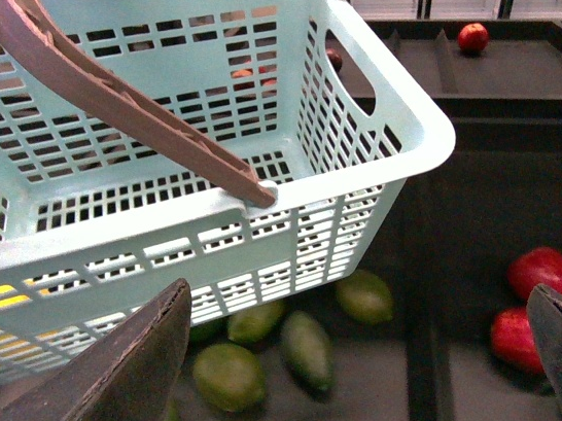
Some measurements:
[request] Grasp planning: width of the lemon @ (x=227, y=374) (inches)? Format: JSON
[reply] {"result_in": 2.7}
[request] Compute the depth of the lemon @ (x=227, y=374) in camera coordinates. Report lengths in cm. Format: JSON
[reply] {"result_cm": 38.7}
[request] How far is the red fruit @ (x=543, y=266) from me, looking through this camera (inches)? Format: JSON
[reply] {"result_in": 19.9}
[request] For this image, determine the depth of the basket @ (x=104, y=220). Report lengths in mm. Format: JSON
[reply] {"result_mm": 183}
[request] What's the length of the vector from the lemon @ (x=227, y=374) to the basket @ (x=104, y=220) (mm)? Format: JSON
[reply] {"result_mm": 256}
